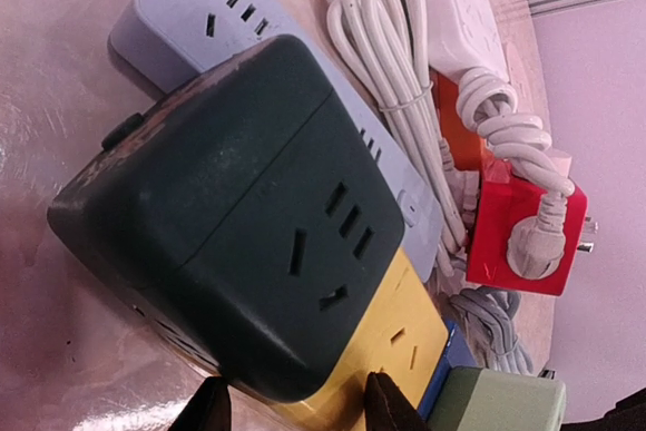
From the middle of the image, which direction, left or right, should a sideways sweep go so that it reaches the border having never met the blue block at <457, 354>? Left.
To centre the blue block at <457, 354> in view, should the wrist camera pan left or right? Right.
